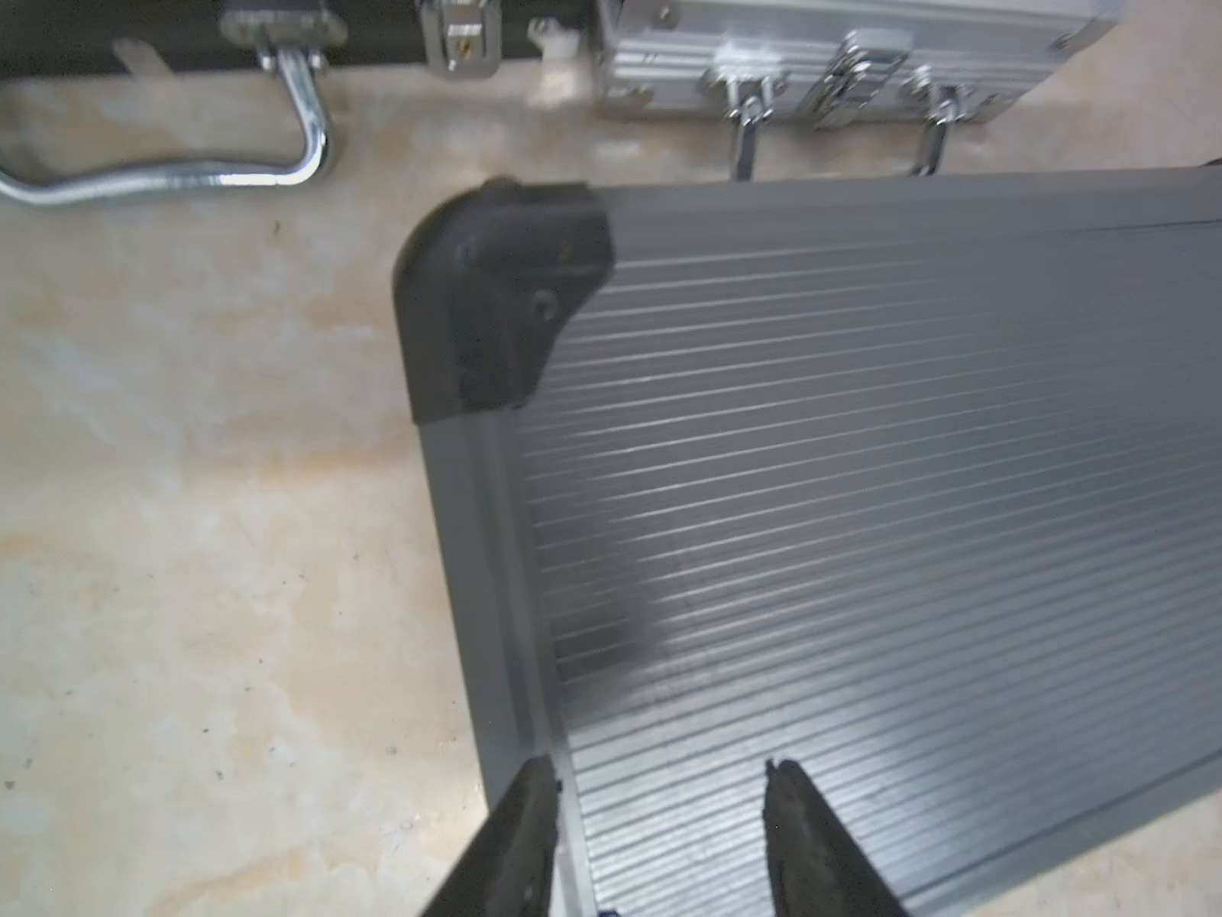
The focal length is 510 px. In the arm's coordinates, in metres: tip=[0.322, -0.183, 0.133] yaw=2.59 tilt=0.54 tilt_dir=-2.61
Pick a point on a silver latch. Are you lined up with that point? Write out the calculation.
Silver latch: at (458, 30)
Spot straight below the gripper: (612, 710)
Error right in the picture ≈ -0.036 m
Error up in the picture ≈ 0.189 m
Picture right, in the arm's axes = (cos(yaw), sin(yaw)) = (cos(2.59), sin(2.59)) = (-0.852, 0.524)
Picture up, in the arm's axes = (-sin(yaw), cos(yaw)) = (-0.524, -0.852)
Move = error right × picture right + error up × picture up = -0.036 × (-0.852, 0.524) + 0.189 × (-0.524, -0.852) = (-0.068, -0.180) m
Target = tip + move = (0.322, -0.183) + (-0.068, -0.180) = (0.254, -0.363) m
Length of the move = √((-0.068)² + (-0.180)²) = 0.192 m
Lined up (within 0.02 m)? 0.192 ≥ 0.02, so no
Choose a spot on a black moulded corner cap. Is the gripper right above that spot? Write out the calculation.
Black moulded corner cap: at (504, 259)
Spot straight below the gripper: (612, 710)
Error right in the picture ≈ -0.023 m
Error up in the picture ≈ 0.091 m
Picture right, in the arm's axes = (cos(yaw), sin(yaw)) = (cos(2.59), sin(2.59)) = (-0.852, 0.524)
Picture up, in the arm's axes = (-sin(yaw), cos(yaw)) = (-0.524, -0.852)
Move = error right × picture right + error up × picture up = -0.023 × (-0.852, 0.524) + 0.091 × (-0.524, -0.852) = (-0.028, -0.090) m
Target = tip + move = (0.322, -0.183) + (-0.028, -0.090) = (0.294, -0.273) m
Length of the move = √((-0.028)² + (-0.090)²) = 0.094 m
Lined up (within 0.02 m)? 0.094 ≥ 0.02, so no
